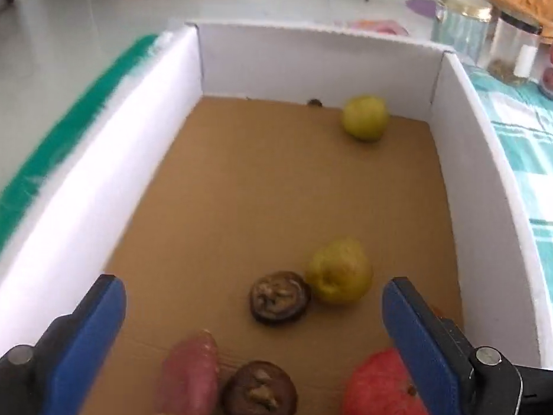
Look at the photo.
Operator: The white cardboard box seen at (x=172, y=73) to the red apple seen at (x=382, y=404), how far in centimeters? Round it.
Robot: 34
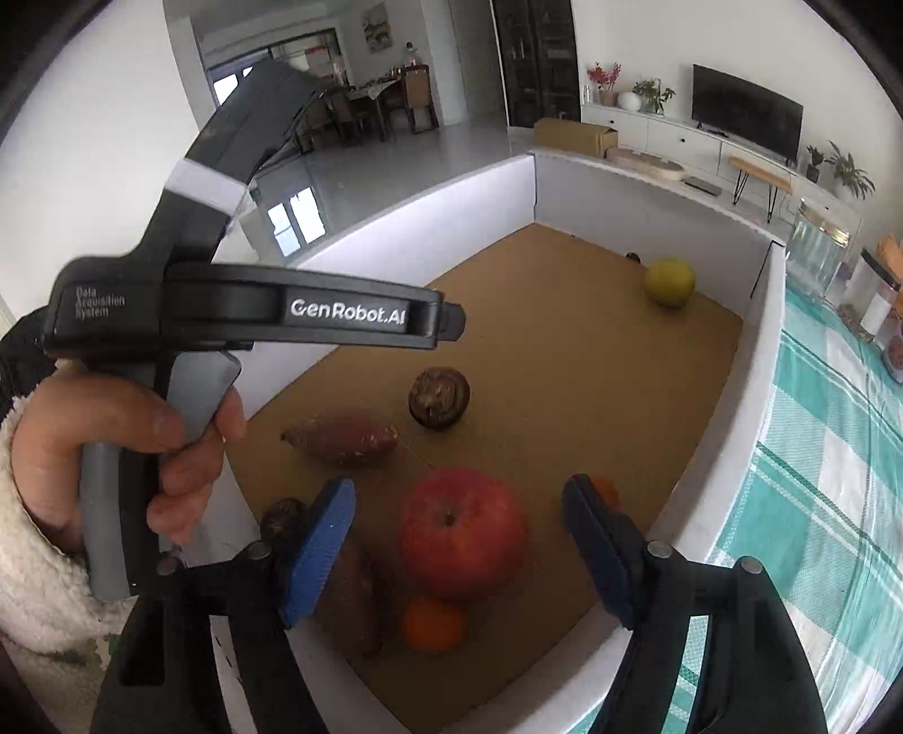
Operator: The dark fruit seen at (x=439, y=396) to the red apple seen at (x=463, y=531), how far in centimeters? Round it.
Robot: 9
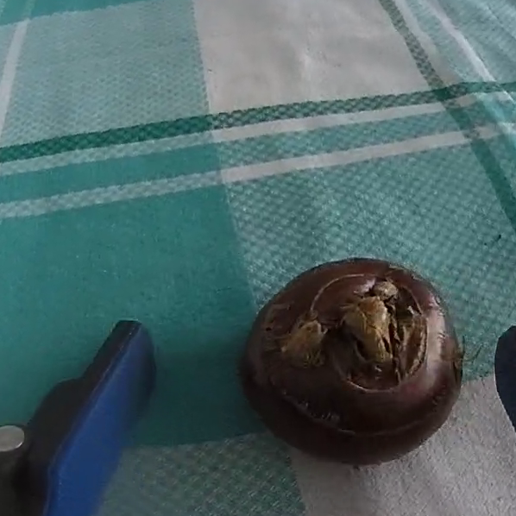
Operator: The green checked tablecloth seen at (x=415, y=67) to the dark brown round fruit seen at (x=352, y=365), how far in centimeters? Round it.
Robot: 13
